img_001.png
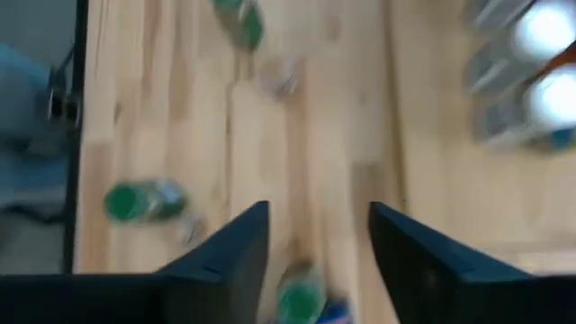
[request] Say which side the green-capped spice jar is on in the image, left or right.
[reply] Left
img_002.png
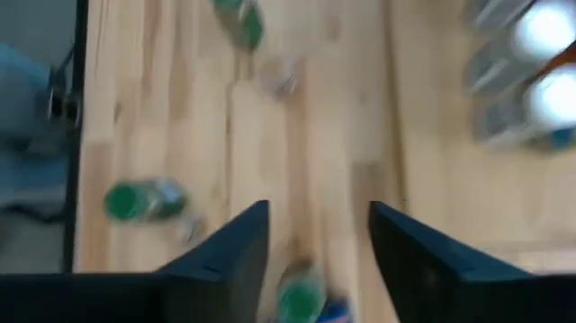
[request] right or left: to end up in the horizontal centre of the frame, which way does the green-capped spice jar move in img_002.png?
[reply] Right
